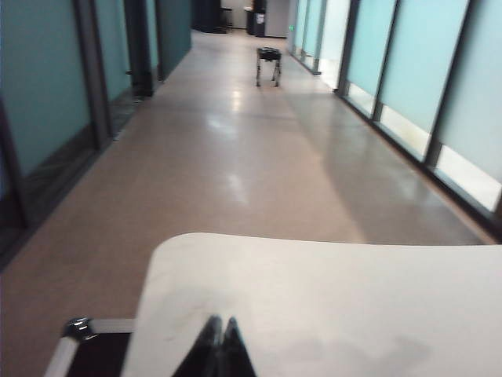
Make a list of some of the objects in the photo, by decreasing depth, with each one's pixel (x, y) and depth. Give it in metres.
black stool: [227, 12]; 7.760 m
black trash bin: [250, 16]; 7.655 m
black trash bin: [260, 17]; 7.570 m

